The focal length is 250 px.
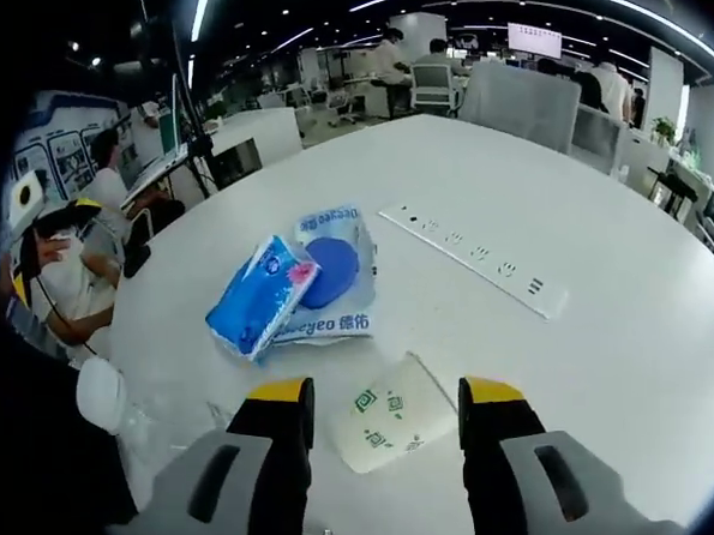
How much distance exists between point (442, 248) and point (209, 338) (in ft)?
1.08

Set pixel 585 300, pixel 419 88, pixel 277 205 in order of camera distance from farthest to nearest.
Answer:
1. pixel 419 88
2. pixel 277 205
3. pixel 585 300

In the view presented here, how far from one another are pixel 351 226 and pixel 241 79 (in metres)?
5.54

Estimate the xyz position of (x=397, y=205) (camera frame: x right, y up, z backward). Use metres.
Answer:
(0.067, 0.102, -0.408)

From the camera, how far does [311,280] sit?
0.28m

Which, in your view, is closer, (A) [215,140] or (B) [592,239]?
(B) [592,239]

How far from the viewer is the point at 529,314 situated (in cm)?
22.7

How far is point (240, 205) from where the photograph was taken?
1.704 feet

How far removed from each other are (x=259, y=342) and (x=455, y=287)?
0.22 meters

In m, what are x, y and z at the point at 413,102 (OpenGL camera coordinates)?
(0.597, 1.886, -2.403)

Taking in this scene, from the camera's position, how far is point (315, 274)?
0.29m

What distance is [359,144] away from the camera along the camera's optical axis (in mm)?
670

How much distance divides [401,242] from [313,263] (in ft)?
0.41

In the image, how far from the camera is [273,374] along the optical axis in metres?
0.24

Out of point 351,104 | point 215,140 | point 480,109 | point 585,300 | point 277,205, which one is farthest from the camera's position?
point 351,104

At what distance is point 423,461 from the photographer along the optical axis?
157mm

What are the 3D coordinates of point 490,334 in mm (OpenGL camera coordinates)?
(133, -68, -225)

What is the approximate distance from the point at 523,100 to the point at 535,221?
668mm

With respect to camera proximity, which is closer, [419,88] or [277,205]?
[277,205]

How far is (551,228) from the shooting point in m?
0.31

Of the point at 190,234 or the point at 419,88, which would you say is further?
the point at 419,88

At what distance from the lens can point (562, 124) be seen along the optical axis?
0.54 metres

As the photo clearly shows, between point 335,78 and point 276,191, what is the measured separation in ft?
16.93
